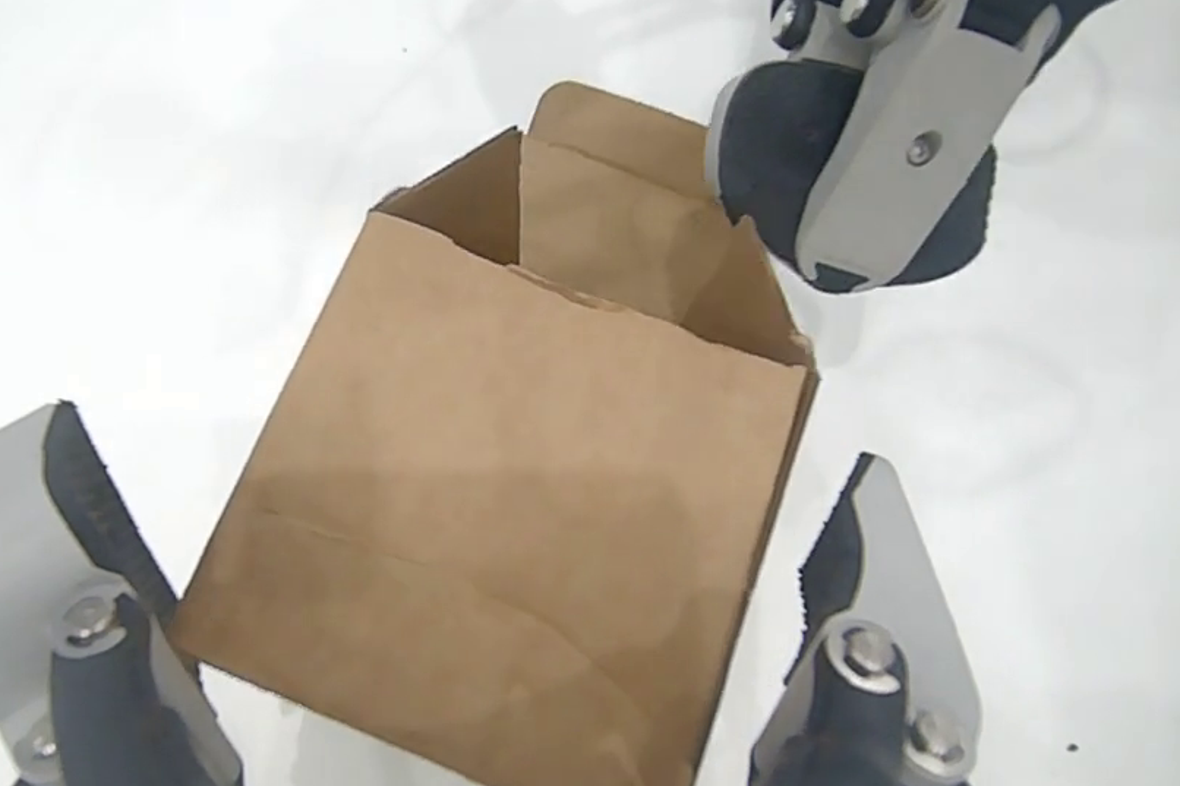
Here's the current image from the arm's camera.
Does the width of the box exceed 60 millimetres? yes
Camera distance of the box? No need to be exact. 98 millimetres
